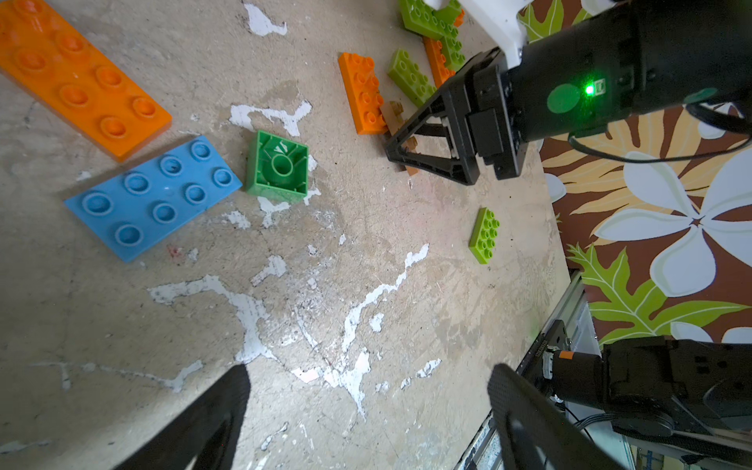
1. Gripper pointing at the orange plate at column 356, row 67 with under 0.05 m of offset from its axis? Format: JSON
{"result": false}
2. How far must the end effector move forward until its tips are level with the blue brick, in m? Format: JSON
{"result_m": 0.053}
3. Relative to my fingertips, how far to the side is the blue brick, in m? Format: JSON Positive means left.
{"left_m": 0.108}
4. The orange plate at column 356, row 67: still ahead of the fingertips after they advance 0.089 m in the direction they face? Format: JSON
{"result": true}
